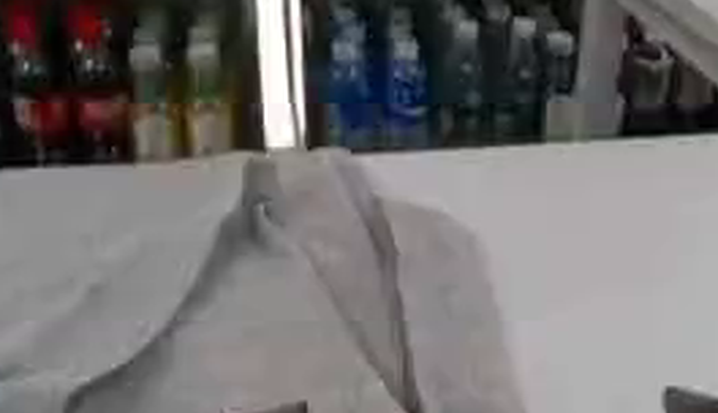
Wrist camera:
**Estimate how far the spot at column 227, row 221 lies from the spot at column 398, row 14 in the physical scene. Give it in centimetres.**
96.3 cm

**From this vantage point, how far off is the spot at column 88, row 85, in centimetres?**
117.1 cm

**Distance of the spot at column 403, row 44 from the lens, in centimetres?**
120.9 cm

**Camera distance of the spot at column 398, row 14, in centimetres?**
129.6 cm

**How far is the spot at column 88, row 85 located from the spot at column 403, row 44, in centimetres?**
40.2 cm

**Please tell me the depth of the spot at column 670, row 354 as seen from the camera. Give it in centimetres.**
31.6 cm

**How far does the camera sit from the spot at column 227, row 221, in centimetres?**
38.1 cm

